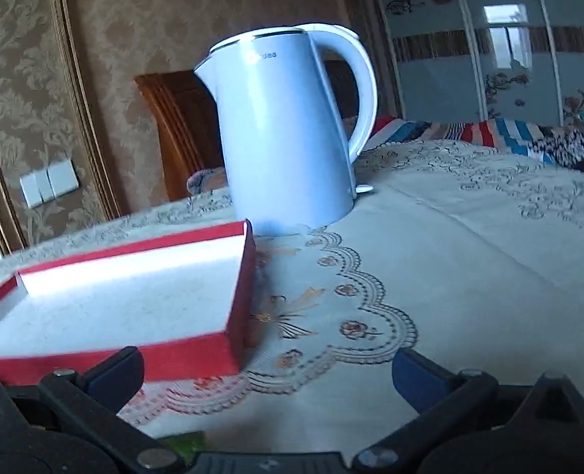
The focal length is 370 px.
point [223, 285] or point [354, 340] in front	point [354, 340]
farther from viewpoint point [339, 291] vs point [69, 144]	point [69, 144]
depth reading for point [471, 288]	10 inches
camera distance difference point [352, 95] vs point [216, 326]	80 inches
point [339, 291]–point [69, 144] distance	41 inches
